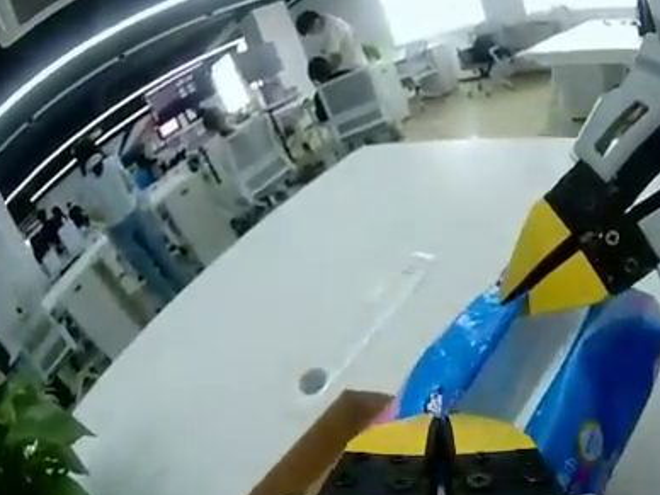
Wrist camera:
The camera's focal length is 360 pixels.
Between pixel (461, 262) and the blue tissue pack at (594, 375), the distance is 15.4 inches.
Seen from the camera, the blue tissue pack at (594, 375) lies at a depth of 4.0 inches.
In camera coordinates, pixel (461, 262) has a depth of 18.9 inches.
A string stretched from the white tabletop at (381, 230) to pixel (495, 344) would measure 21.2 inches.
